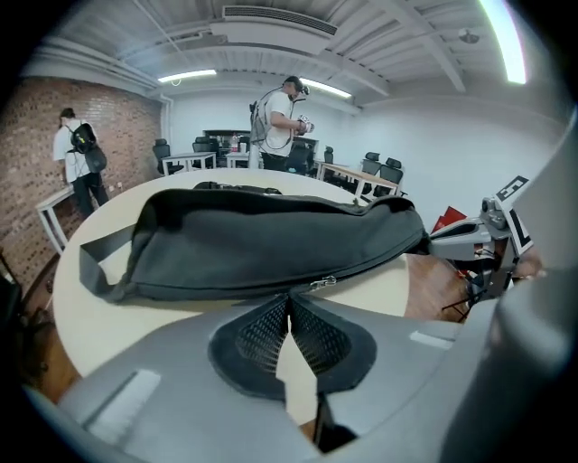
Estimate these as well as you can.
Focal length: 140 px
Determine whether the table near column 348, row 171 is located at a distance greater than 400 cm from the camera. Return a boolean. false
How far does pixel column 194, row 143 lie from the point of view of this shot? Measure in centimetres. Looks like 291.8 cm.
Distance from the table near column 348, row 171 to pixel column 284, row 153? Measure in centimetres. Just about 107.2 cm.
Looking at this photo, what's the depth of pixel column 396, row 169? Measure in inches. Around 87.5 in.
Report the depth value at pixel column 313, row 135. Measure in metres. Looks like 3.803 m.
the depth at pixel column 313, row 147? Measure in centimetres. The camera is 405.7 cm from pixel column 313, row 147.
